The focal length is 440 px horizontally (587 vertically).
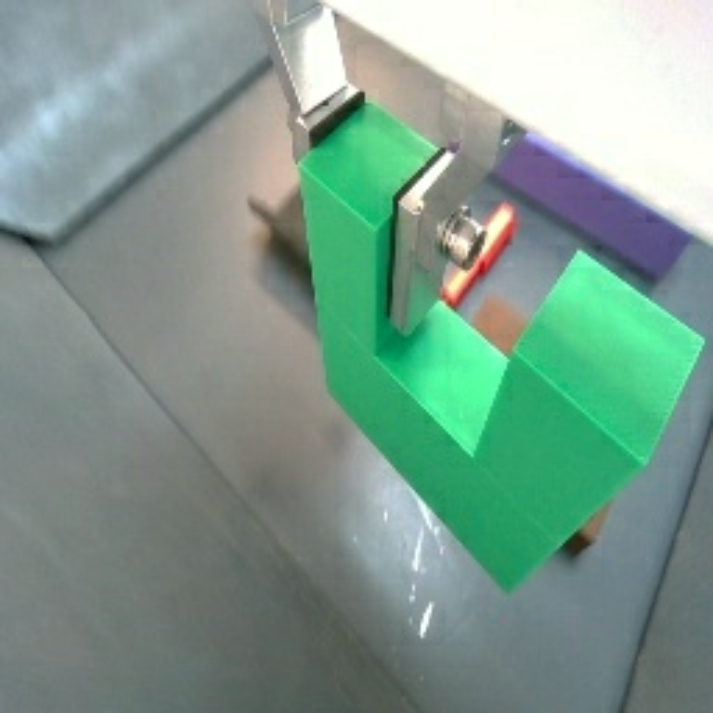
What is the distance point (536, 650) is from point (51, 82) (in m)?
0.558

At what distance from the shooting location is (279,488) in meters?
0.328

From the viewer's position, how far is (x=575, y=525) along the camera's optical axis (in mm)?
114

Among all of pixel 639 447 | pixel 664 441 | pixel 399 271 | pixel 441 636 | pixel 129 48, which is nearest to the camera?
pixel 639 447

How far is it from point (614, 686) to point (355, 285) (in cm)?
28.0

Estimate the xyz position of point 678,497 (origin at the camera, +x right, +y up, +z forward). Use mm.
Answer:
(247, -79, 323)

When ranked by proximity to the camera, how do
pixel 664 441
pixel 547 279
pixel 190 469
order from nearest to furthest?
1. pixel 190 469
2. pixel 664 441
3. pixel 547 279

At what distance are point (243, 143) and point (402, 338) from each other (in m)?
0.398

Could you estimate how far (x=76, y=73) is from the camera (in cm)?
43.3

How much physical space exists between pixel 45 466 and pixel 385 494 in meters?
0.221

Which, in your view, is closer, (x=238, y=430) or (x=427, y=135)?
(x=238, y=430)

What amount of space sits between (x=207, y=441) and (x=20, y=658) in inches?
6.70

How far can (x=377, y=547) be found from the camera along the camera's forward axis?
0.311 meters

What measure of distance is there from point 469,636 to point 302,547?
122 mm

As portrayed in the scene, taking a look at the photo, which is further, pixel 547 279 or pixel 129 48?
pixel 129 48

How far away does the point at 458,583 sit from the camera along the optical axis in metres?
0.301

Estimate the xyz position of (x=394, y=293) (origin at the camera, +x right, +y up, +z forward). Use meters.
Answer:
(0.014, 0.014, 0.133)

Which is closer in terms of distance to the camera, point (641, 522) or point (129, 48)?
point (641, 522)

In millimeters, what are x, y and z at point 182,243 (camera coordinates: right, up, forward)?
(-164, 83, 427)

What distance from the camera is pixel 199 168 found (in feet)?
1.544

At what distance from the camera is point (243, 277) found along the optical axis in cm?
41.0

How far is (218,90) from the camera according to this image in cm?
50.8

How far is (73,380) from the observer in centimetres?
31.7
